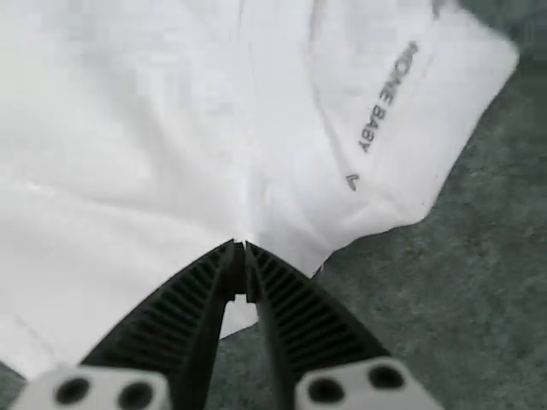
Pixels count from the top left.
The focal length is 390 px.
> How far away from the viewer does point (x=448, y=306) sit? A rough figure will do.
about 16 cm
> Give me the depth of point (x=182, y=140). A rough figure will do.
about 14 cm
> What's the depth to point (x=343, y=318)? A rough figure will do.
about 10 cm
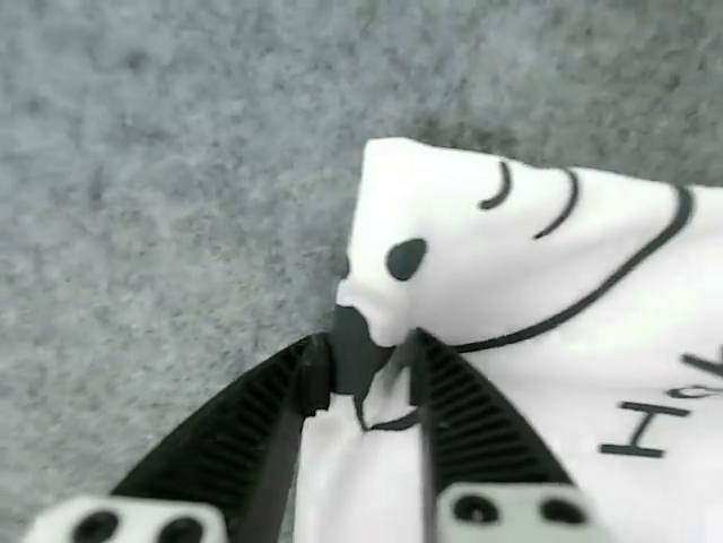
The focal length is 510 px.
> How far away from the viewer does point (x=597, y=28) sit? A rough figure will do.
about 10 cm
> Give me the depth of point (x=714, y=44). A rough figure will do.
about 10 cm
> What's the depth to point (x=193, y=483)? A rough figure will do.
about 8 cm
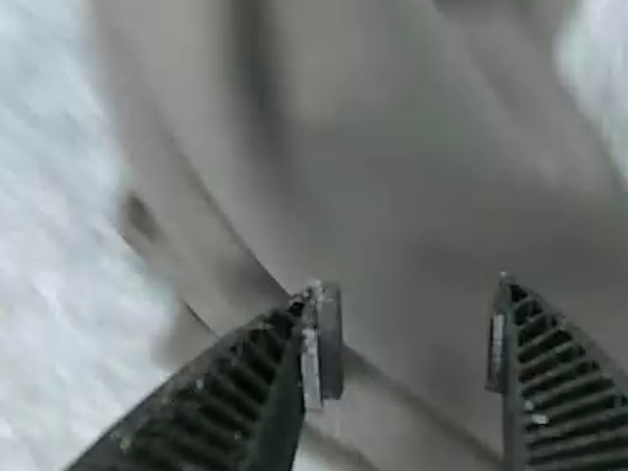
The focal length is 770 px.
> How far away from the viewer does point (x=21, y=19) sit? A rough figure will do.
about 17 cm
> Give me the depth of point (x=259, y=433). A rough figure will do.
about 10 cm
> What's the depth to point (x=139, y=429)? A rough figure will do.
about 10 cm
